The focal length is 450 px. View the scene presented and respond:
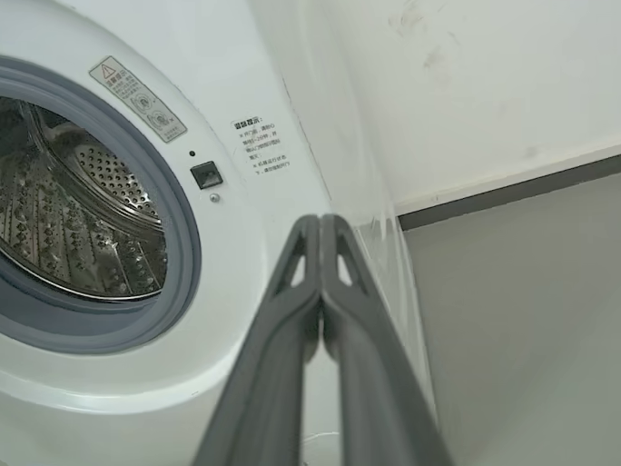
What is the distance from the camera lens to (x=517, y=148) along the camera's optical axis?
3.191 feet

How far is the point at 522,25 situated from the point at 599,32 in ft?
0.486

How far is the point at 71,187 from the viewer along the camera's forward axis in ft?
2.876

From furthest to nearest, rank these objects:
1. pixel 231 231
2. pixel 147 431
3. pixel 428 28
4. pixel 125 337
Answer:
1. pixel 428 28
2. pixel 147 431
3. pixel 125 337
4. pixel 231 231

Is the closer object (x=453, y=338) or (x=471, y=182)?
(x=453, y=338)

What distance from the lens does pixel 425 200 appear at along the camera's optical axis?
3.491ft

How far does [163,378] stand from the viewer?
1.822 ft

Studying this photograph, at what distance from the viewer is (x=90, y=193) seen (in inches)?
35.49

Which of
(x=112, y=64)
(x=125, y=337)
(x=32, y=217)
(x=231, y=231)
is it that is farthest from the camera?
(x=32, y=217)

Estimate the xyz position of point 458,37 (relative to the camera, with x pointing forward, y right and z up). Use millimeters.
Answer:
(873, 297, 391)

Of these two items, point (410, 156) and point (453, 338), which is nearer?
point (453, 338)

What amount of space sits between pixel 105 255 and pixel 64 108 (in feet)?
1.732

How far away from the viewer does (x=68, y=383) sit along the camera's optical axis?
58.1 centimetres

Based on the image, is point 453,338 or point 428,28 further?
point 428,28

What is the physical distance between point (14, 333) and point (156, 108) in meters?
0.364

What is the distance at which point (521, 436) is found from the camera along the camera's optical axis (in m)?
0.596

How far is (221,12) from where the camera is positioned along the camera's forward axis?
12.02 inches

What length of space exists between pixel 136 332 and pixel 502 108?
82.4cm

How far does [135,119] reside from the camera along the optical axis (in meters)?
0.377

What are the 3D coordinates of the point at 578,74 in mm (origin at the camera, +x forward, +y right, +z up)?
(875, 541, 320)

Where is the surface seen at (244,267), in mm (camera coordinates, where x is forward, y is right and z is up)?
(450, -66, -34)

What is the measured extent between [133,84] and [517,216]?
87.3 centimetres

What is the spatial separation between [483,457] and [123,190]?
0.785 m
